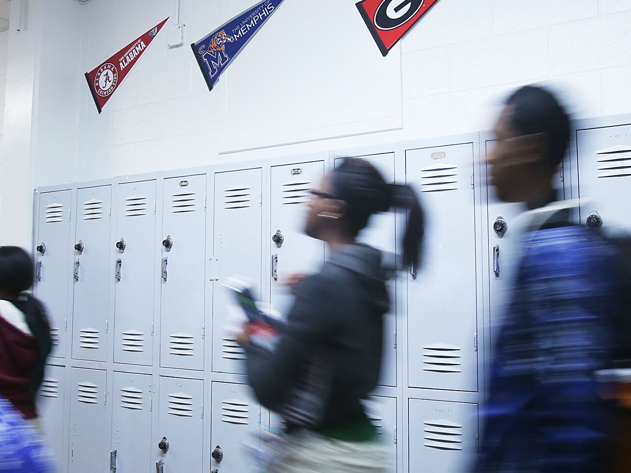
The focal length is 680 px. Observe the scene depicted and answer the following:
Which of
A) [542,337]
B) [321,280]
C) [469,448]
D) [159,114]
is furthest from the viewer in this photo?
[159,114]

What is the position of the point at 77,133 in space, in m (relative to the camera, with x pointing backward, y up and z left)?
(-4.30, 0.67, 1.54)

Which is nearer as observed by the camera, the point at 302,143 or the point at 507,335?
the point at 507,335

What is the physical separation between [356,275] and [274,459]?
502 millimetres

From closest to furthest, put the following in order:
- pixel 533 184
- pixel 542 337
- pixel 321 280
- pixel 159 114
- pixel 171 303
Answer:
pixel 542 337 → pixel 533 184 → pixel 321 280 → pixel 171 303 → pixel 159 114

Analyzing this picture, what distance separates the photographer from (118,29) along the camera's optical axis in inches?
164

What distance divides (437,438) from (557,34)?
66.4 inches

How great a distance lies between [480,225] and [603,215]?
0.42 metres

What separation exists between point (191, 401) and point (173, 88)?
1826 millimetres

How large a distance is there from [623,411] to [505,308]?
8.5 inches

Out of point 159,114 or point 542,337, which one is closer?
point 542,337

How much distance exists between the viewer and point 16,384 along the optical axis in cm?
237

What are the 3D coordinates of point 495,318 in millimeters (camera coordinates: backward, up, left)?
(-2484, -296, -647)

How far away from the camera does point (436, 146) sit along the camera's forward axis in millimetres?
2655

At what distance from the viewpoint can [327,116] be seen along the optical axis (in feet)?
10.9

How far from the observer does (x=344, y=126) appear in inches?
128

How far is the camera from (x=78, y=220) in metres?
3.64

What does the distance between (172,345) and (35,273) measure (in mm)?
1161

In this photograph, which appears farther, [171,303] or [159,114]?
[159,114]

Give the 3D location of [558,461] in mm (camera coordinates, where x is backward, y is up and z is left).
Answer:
(-927, -302, -326)

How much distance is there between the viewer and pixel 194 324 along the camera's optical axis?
313cm

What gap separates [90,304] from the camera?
3.52 m

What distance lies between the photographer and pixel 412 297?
2.62 meters
